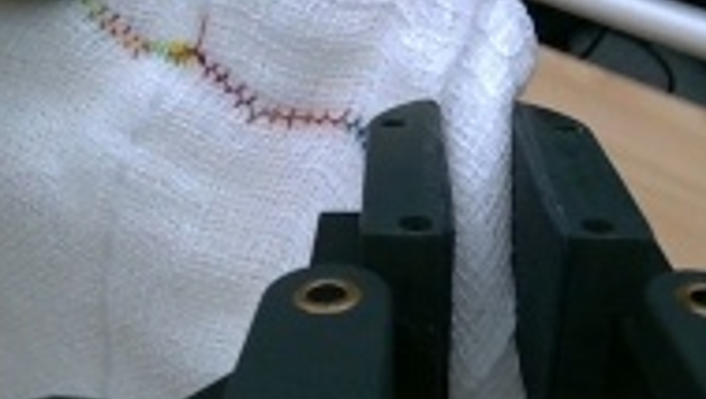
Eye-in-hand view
the surface at (5, 31) camera distance:
143 mm
the surface at (61, 221) z-depth:
144 mm
depth diff the surface at (128, 318) - the surface at (401, 173):
48 mm
